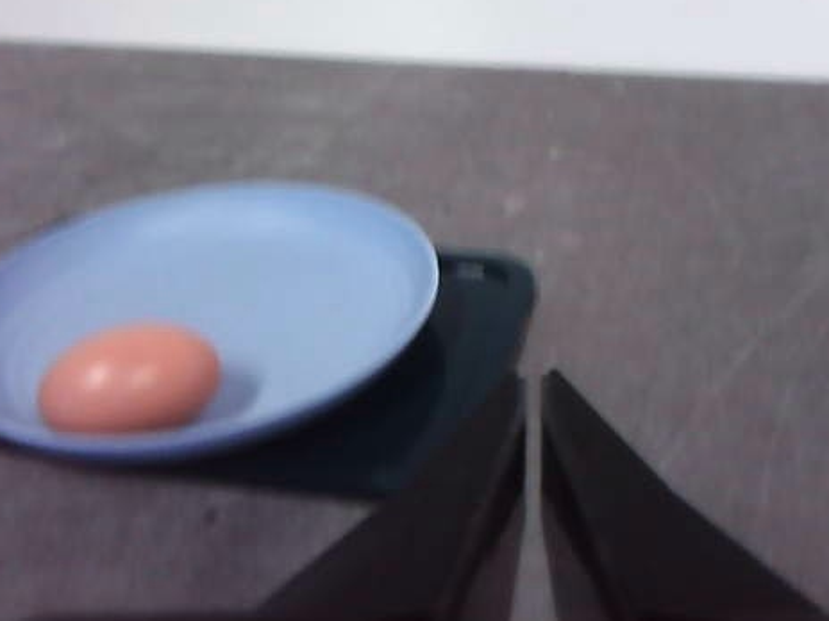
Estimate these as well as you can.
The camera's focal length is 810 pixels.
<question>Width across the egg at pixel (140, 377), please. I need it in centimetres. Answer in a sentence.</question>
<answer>Width-wise, the egg at pixel (140, 377) comes in at 3.8 cm.</answer>
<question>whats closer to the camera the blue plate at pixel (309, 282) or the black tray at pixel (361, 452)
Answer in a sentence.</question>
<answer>The nearer to the camera, of the blue plate at pixel (309, 282) and the black tray at pixel (361, 452), is the black tray.</answer>
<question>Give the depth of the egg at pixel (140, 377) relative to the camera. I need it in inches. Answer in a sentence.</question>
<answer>The depth of the egg at pixel (140, 377) is 11.0 in.</answer>
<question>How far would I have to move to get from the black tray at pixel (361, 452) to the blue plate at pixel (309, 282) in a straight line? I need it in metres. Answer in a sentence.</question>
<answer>As the crow flies, the black tray at pixel (361, 452) to the blue plate at pixel (309, 282) is 0.116 m.</answer>
